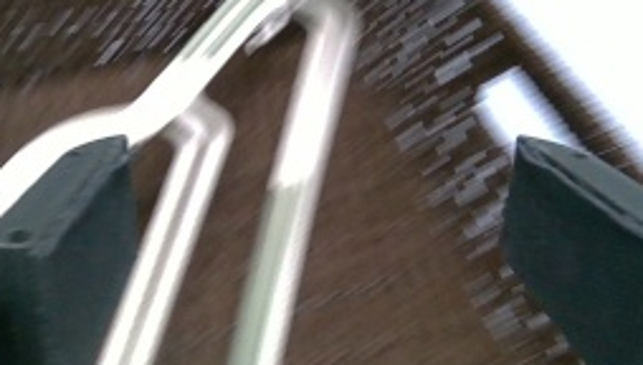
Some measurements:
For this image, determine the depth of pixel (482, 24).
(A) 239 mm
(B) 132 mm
A
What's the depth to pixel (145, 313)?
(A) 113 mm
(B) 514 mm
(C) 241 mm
C
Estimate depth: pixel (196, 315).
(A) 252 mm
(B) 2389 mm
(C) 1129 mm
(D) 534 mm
A
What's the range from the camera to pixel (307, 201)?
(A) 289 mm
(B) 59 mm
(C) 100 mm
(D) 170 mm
A
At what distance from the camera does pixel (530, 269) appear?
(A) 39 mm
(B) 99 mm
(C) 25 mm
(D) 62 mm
B
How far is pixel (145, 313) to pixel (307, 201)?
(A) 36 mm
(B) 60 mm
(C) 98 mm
C
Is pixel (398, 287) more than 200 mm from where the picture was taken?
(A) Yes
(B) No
A
